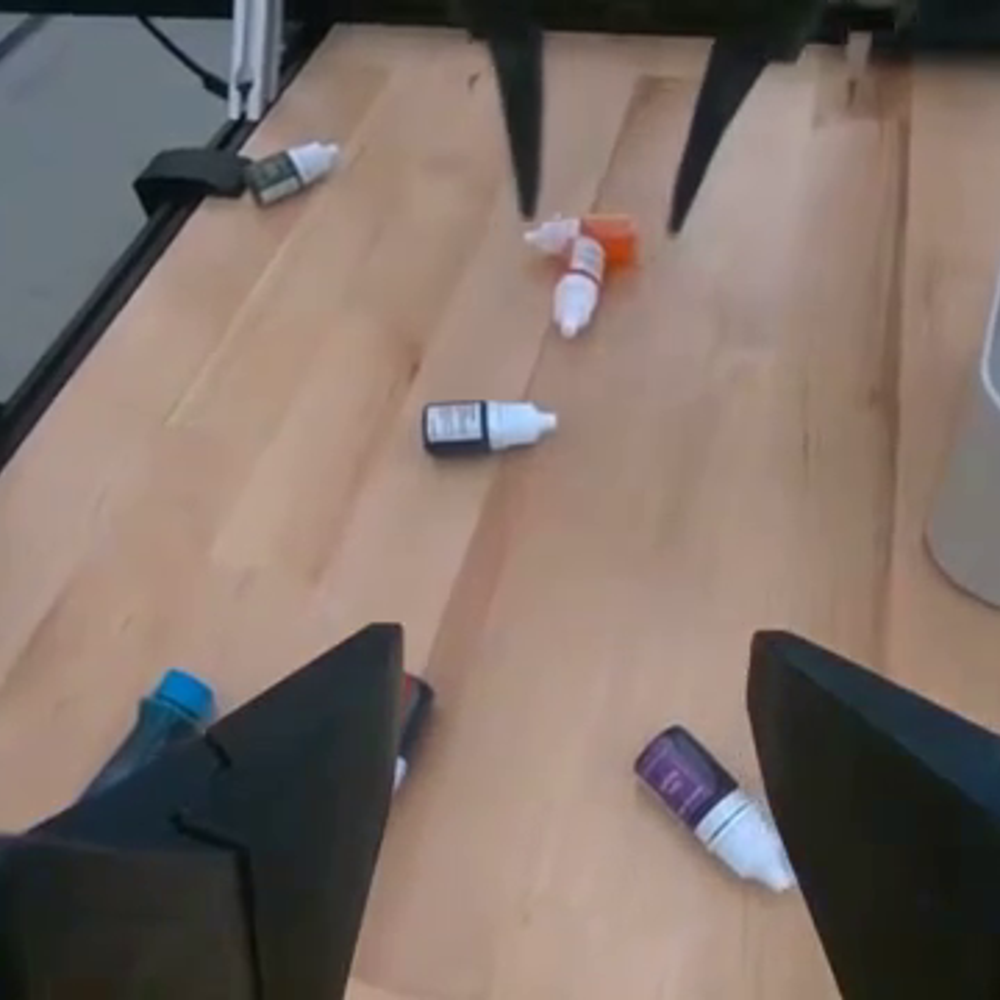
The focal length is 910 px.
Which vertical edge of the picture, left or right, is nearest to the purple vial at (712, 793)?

Right.

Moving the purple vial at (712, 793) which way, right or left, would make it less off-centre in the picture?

Left.

